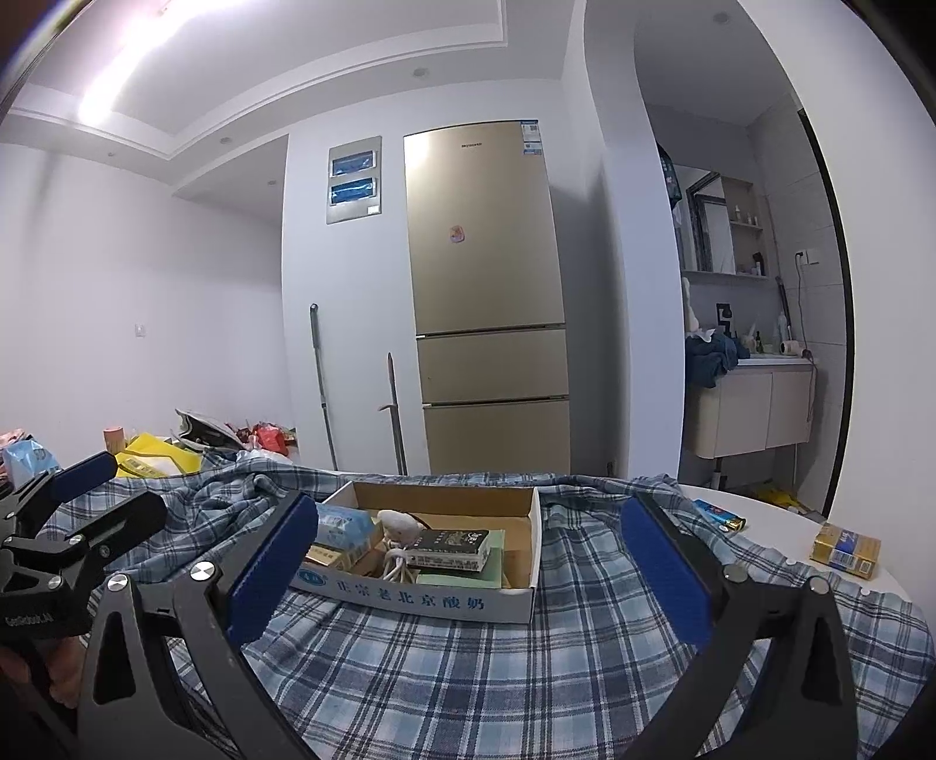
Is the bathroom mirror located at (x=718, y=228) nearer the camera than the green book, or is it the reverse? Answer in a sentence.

When the bathroom mirror located at (x=718, y=228) and the green book are compared by distance to the camera, the closer is the green book.

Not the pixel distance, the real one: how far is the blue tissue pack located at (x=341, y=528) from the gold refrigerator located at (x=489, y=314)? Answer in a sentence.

Between the blue tissue pack located at (x=341, y=528) and the gold refrigerator located at (x=489, y=314), the distance is 1033mm.

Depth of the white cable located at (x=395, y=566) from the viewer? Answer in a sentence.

From the viewpoint of this photo, the white cable located at (x=395, y=566) is 307mm away.

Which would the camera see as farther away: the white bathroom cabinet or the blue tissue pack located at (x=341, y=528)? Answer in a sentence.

Of the white bathroom cabinet and the blue tissue pack located at (x=341, y=528), the more distant from the viewpoint is the white bathroom cabinet.

